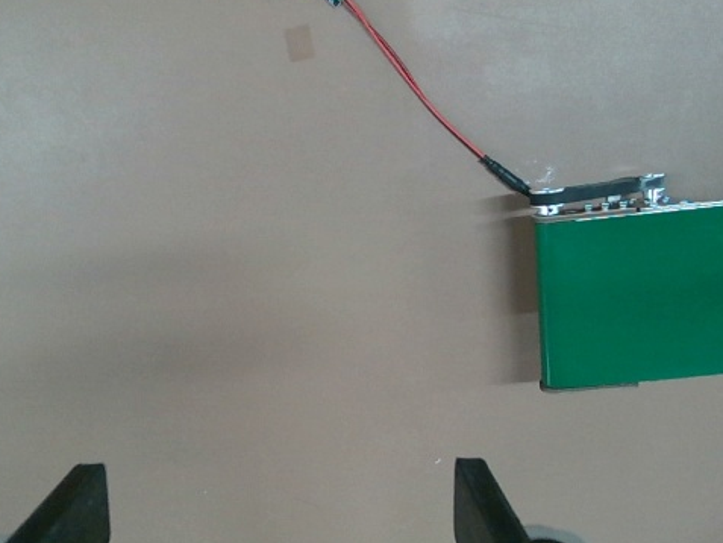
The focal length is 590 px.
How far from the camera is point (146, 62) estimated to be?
529 millimetres

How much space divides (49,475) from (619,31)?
0.725 meters

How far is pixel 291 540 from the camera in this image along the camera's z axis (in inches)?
25.37

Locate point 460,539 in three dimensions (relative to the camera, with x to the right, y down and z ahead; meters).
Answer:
(0.024, 0.065, 0.147)

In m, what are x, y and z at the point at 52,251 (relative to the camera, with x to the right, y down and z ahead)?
(-0.311, -0.020, 0.568)

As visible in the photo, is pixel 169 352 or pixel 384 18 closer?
pixel 384 18

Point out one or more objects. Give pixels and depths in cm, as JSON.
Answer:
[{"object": "conveyor belt", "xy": [666, 291], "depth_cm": 51.4}]

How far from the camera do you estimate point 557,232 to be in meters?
0.503

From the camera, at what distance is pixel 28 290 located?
576 millimetres

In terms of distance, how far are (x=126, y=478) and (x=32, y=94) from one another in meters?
0.408

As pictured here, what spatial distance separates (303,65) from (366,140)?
0.292 feet

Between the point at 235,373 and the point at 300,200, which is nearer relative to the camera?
the point at 300,200

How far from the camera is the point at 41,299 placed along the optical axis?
578mm

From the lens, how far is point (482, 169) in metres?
0.556

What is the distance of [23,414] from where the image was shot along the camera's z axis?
1.991ft

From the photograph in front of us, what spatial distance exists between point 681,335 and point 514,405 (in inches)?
6.67

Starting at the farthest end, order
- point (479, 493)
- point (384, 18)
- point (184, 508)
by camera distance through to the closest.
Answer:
point (184, 508)
point (384, 18)
point (479, 493)

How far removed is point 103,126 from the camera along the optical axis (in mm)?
541
